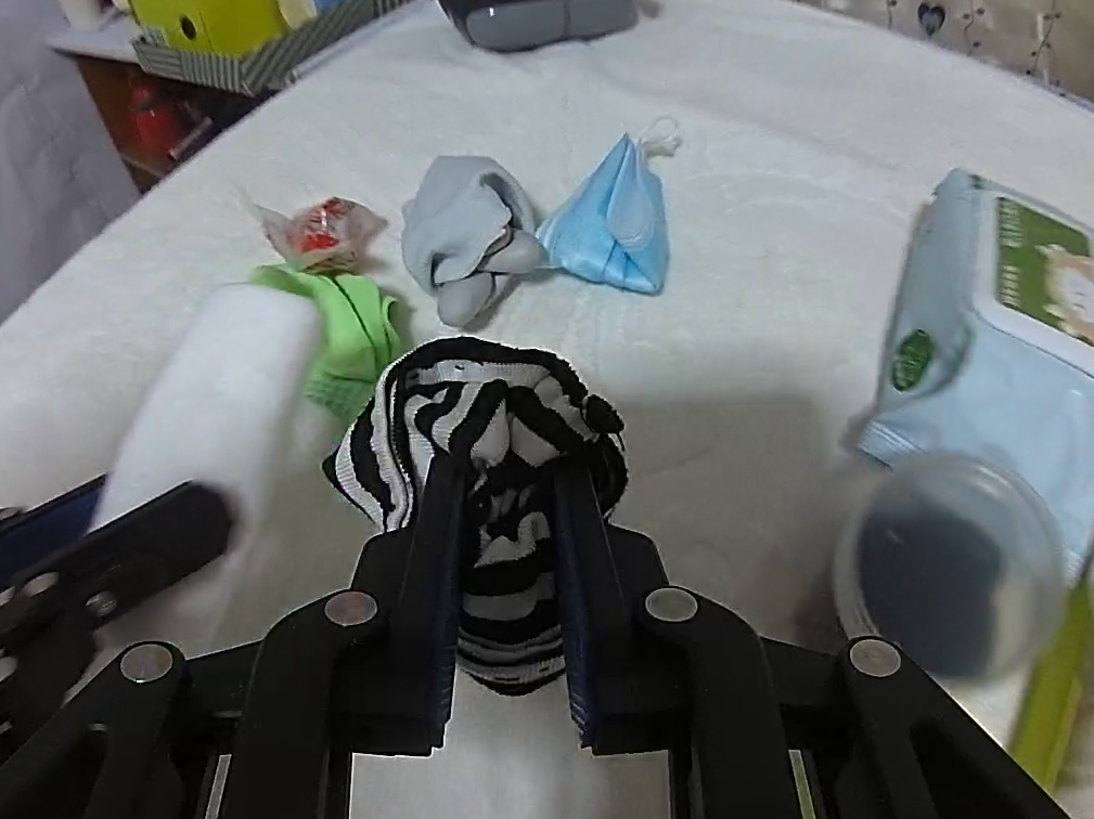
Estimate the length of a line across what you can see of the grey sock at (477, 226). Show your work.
Real size: about 6.0 cm
Endpoints: (409, 274), (527, 193)
Apparent size = sqrt((527 - 409)^2 + (274 - 193)^2) = 143 px
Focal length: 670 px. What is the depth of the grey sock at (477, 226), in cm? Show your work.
Distance = focal length * real size / apparent size = 670 * 6.0 / 143 = 28.1 cm
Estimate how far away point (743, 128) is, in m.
0.363
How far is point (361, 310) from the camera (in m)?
0.280
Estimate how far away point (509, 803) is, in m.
0.157
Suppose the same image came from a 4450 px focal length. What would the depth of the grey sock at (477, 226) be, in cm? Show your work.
Distance = focal length * real size / apparent size = 4450 * 6.0 / 143 = 186.7 cm
